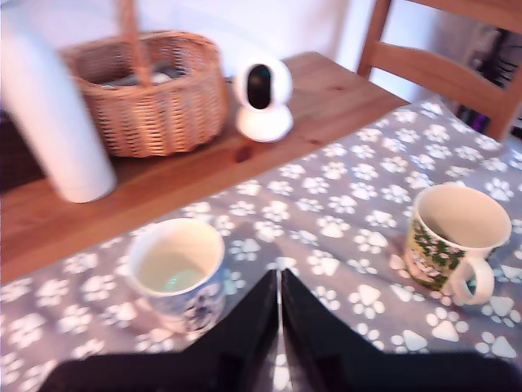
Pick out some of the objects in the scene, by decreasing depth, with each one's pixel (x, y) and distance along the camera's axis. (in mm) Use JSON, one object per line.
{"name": "wooden chair", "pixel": [441, 75], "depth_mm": 680}
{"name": "white security camera", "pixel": [263, 87], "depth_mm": 509}
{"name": "brown wicker basket", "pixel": [134, 116], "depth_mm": 478}
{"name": "paw print tablecloth", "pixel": [336, 216], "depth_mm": 452}
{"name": "floral cream mug", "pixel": [453, 232], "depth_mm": 399}
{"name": "white bottle", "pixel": [50, 113], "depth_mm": 388}
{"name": "blue and white cup", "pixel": [199, 306], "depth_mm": 315}

